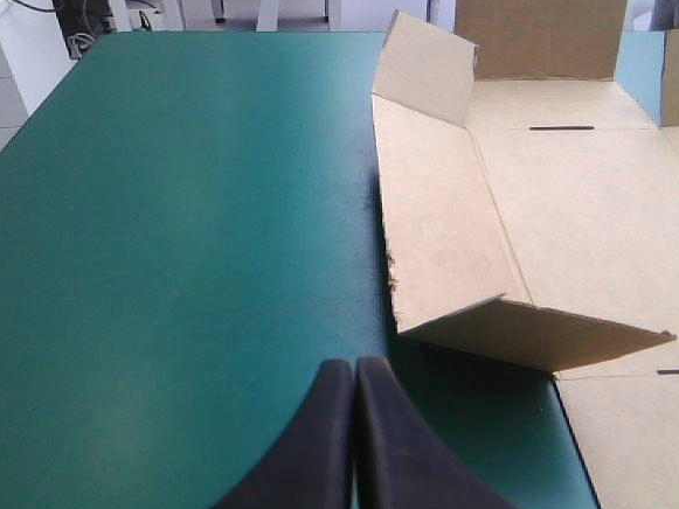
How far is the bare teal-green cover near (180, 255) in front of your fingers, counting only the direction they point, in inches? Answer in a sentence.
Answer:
Along the gripper's pointing direction, the bare teal-green cover near (180, 255) lies ahead of the fingertips by 11.2 inches.
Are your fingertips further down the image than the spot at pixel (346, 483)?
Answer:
No.
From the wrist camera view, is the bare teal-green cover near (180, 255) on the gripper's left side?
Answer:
Yes.
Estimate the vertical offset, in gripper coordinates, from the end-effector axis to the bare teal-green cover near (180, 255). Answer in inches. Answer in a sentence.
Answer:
In the tool frame, the vertical correction needed to align with the bare teal-green cover near (180, 255) is 3.1 inches down.
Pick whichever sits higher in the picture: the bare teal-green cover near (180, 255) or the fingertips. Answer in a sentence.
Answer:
In the picture, the bare teal-green cover near (180, 255) appears higher than the fingertips.
